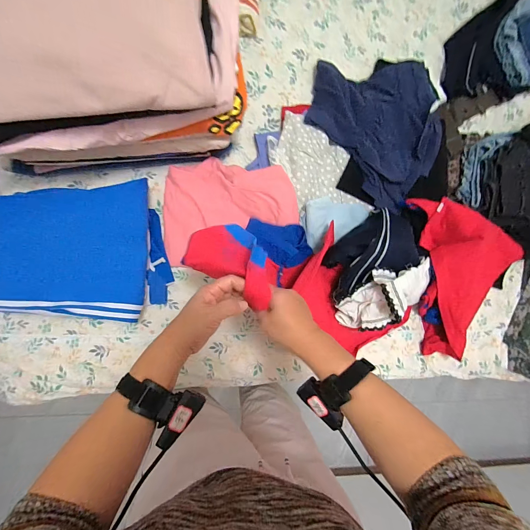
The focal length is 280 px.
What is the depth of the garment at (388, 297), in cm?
66.1
